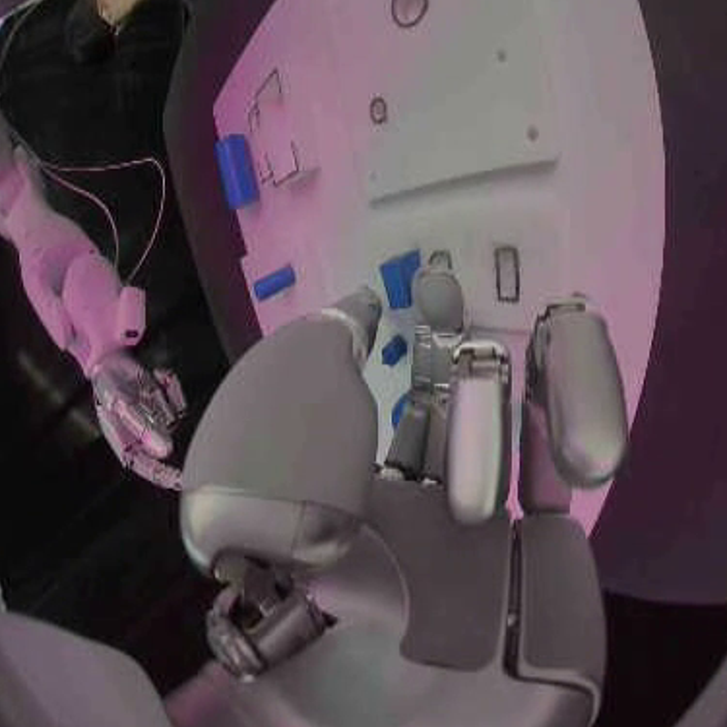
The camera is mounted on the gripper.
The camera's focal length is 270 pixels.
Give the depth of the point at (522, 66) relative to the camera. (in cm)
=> 6.9 cm
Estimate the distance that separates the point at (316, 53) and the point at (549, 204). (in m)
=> 0.167 m
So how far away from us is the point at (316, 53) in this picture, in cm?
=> 12.6 cm
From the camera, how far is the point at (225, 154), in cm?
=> 19.7 cm
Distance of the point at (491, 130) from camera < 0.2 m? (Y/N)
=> Y
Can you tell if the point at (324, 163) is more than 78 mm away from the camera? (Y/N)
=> Y
